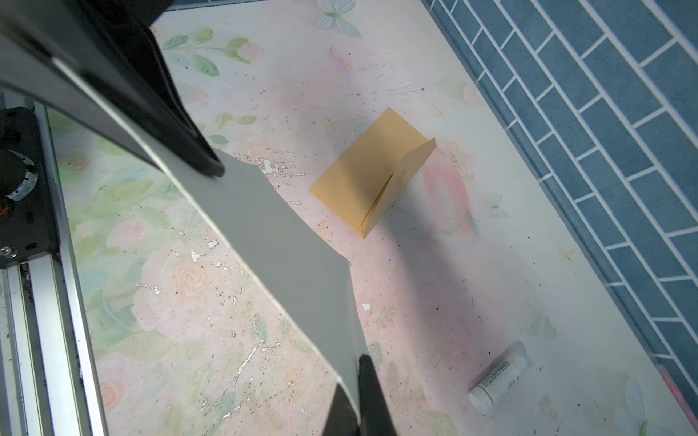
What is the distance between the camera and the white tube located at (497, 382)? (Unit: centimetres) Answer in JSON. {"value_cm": 32.6}
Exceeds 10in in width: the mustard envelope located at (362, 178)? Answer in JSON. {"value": false}
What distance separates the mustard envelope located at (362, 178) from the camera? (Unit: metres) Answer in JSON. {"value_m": 0.404}
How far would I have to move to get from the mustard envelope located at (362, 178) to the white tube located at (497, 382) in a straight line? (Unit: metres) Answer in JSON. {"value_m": 0.330}
